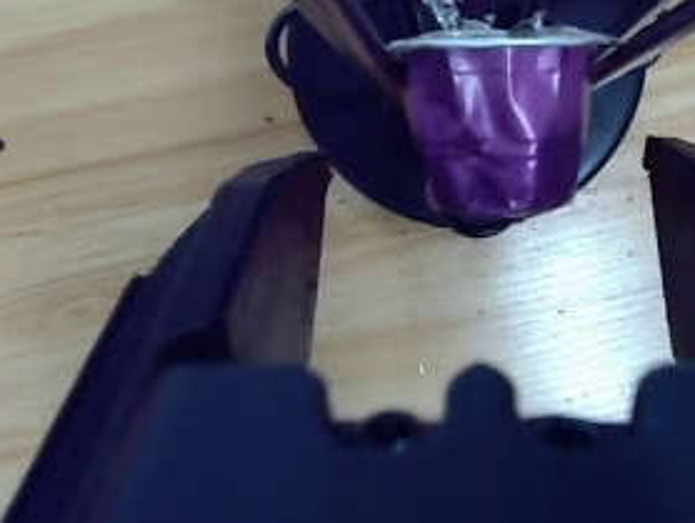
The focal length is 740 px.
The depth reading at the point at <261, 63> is 235 millimetres.
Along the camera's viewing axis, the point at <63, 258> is 250 millimetres out.
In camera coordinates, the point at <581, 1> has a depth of 207 millimetres.
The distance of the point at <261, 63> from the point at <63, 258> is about 86 millimetres.
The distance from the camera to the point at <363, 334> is 241 millimetres.
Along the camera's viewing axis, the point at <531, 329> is 234 millimetres out.
